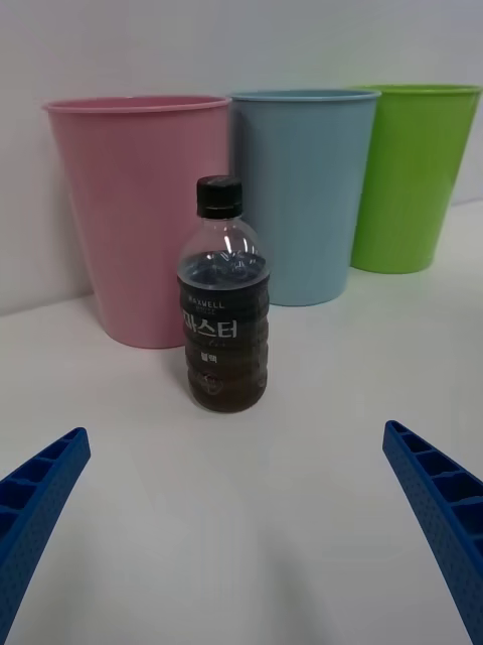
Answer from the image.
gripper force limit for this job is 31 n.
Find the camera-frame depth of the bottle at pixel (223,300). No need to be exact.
The scene depth at the bottle at pixel (223,300) is 270mm.
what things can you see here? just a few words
a bottle and three bins
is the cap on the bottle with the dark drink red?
no, the bottle's cap is black.
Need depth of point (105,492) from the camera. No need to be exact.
Measured from the camera, point (105,492) is 267mm away.
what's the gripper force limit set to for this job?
the gripper force limit is 31 n.
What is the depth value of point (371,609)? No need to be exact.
Point (371,609) sits 199mm from the camera.
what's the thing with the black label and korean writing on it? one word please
bottle
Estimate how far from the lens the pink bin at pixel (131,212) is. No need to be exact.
From the viewpoint of this photo, the pink bin at pixel (131,212) is 329mm away.
